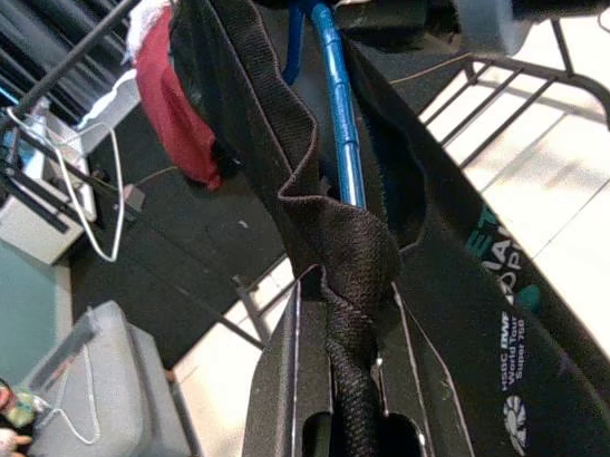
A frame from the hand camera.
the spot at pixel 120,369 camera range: 103.7 centimeters
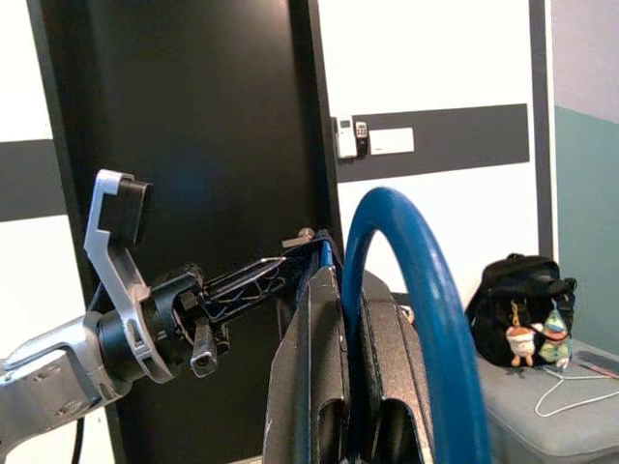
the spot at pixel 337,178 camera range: 125.9 centimeters
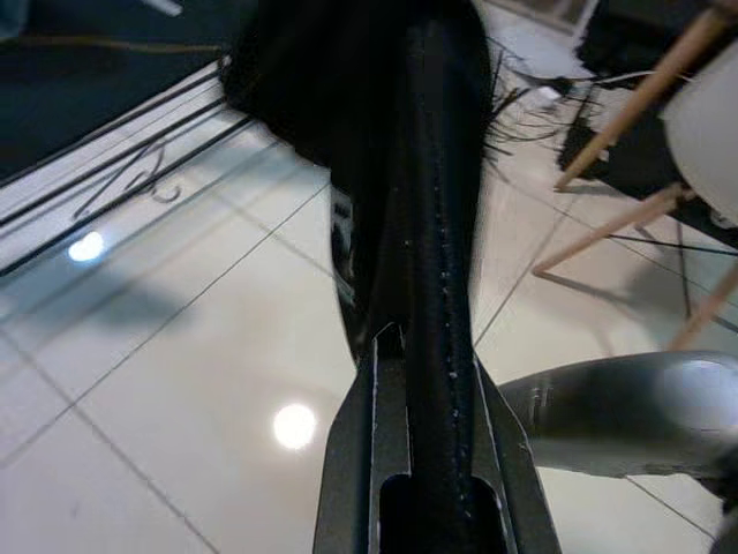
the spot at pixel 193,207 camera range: 112.4 centimeters
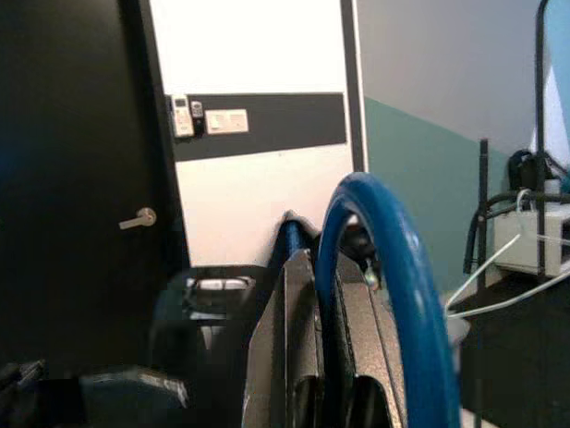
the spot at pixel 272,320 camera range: 7.7 centimeters
